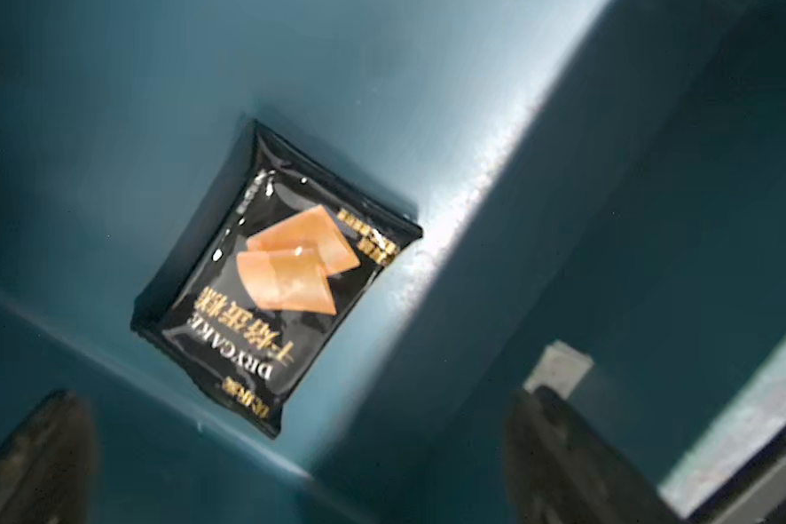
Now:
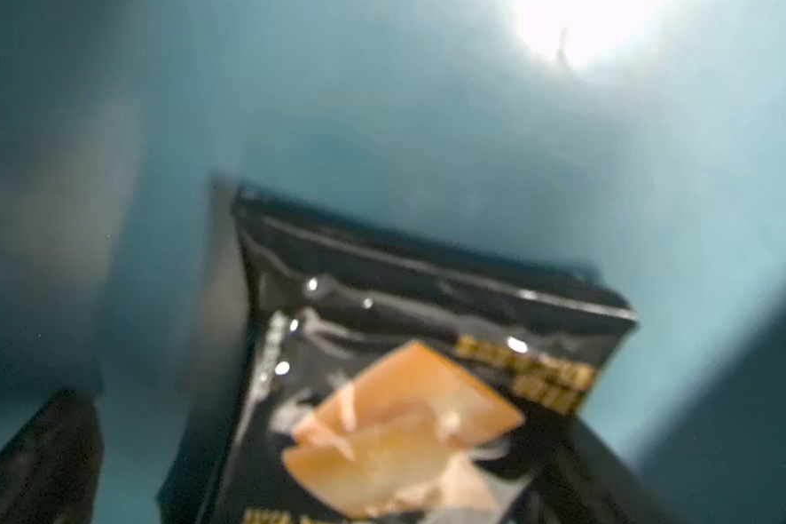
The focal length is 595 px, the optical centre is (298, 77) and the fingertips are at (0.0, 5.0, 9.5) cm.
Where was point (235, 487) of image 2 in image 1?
[200, 278]
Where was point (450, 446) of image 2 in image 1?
[320, 271]
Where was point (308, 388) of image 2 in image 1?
[258, 223]
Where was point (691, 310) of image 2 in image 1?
[437, 236]
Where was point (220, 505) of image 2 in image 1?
[187, 291]
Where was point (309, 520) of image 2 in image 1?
[236, 304]
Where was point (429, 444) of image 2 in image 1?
[310, 268]
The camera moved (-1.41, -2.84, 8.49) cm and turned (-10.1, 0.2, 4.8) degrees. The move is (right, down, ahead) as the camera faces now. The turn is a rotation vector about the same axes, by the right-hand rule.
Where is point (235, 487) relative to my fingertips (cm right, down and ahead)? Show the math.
Match in image 1: (200, 278)
Lens distortion: small
With the camera's turn undone = (200, 278) rotated by (10.1, -0.2, -4.8) degrees = (214, 174)
Shift in y = 174 - 487 = -313 px
Pixels from centre = 174 - 77 = 97 px
Depth = (focal length × move down - pixels from centre × move ahead) / shift = (595 × (-2.84) - 97 × 8.49) / (-313) = (-1689.8 - 823.53) / (-313) = -2513.33 / (-313) = 8.0 cm
Right of the camera ≈ -0.8 cm
Down from the camera ≈ 5.2 cm
Offset = (right, down, depth) - fingertips = (-0.8, 5.2, 8.0) - (0.0, 5.0, 9.5) = (-0.8, 0.2, -1.5) cm
Is that point where the fingertips would close? yes
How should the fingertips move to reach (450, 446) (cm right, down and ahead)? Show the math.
Match in image 1: (320, 271)
Lens distortion: small
With the camera's turn undone = (320, 271) rotated by (10.1, -0.2, -4.8) degrees = (328, 158)
Shift in y = 158 - 446 = -288 px
Pixels from centre = 158 - 77 = 81 px
Depth = (focal length × move down - pixels from centre × move ahead) / shift = (595 × (-2.84) - 81 × 8.49) / (-288) = (-1689.8 - 687.69) / (-288) = -2377.49 / (-288) = 8.3 cm
Right of the camera ≈ 2.1 cm
Down from the camera ≈ 4.8 cm
Offset = (right, down, depth) - fingertips = (2.1, 4.8, 8.3) - (0.0, 5.0, 9.5) = (2.1, -0.2, -1.2) cm
Is that point where the fingertips would close? maybe
